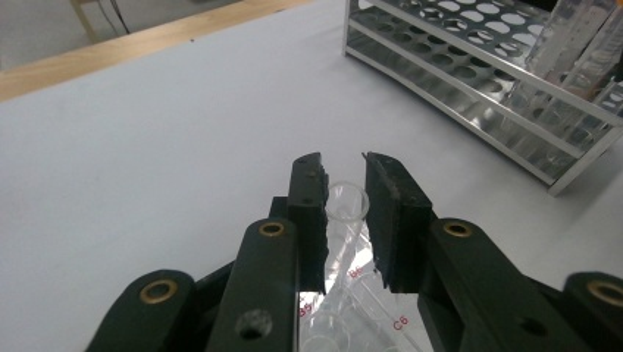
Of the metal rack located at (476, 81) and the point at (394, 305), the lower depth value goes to the point at (394, 305).
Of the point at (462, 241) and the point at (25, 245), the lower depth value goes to the point at (462, 241).
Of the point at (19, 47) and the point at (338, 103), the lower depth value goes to the point at (338, 103).
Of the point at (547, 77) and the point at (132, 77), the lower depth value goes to the point at (547, 77).
